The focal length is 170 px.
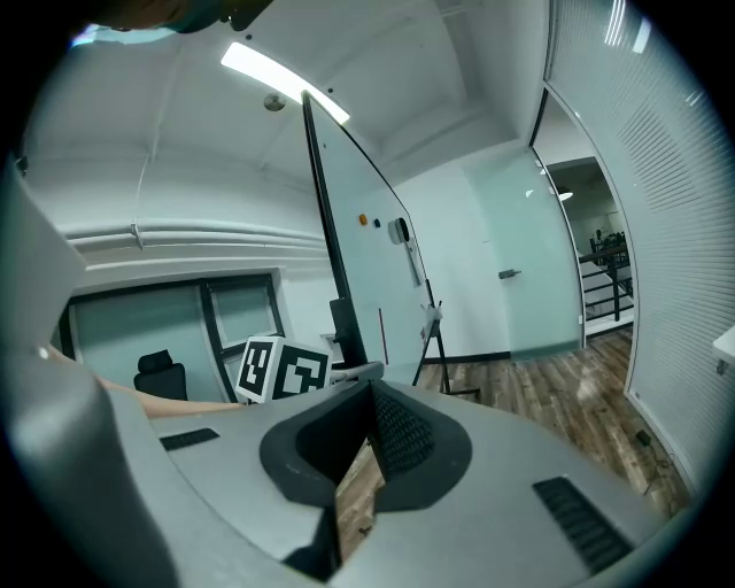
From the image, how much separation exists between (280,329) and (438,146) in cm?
334.1

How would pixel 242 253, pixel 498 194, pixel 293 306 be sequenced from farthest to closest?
pixel 293 306
pixel 242 253
pixel 498 194

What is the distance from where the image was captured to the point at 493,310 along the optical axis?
5.688 feet

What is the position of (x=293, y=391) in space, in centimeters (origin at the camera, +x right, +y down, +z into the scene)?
(-7.6, 9.5, 15.0)

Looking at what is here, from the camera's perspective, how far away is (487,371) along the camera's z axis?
64.77 inches

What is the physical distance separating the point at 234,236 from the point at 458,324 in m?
2.700

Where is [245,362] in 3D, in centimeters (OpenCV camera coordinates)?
(-14.4, 7.9, 16.8)

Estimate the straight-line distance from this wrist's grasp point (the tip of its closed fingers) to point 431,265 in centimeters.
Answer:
216.6

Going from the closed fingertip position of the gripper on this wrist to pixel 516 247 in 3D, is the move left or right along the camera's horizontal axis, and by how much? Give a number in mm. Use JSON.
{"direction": "right", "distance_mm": 1575}

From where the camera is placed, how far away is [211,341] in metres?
1.541

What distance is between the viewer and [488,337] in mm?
1791

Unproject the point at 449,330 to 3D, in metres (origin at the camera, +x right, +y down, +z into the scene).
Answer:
(1.006, 0.451, 2.055)

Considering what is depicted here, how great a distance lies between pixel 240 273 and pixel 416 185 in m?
2.544

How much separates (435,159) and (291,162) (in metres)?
2.085

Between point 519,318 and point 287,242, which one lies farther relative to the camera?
point 287,242

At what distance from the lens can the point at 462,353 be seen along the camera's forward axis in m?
1.992

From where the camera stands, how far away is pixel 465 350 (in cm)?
196.7

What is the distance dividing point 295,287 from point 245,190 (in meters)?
1.520

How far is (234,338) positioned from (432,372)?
2.536 m

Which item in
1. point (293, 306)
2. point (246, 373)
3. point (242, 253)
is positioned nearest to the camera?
point (246, 373)

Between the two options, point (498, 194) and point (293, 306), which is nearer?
point (498, 194)

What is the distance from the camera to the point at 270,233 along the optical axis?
1691mm

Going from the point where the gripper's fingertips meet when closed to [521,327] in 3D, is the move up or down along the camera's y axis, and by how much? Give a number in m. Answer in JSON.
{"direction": "down", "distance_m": 0.321}

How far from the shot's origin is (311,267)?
8.626 feet

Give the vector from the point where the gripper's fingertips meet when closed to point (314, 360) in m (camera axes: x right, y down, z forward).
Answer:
(-0.055, 0.020, 0.074)

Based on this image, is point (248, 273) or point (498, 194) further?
point (248, 273)

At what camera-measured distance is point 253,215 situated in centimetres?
188.9
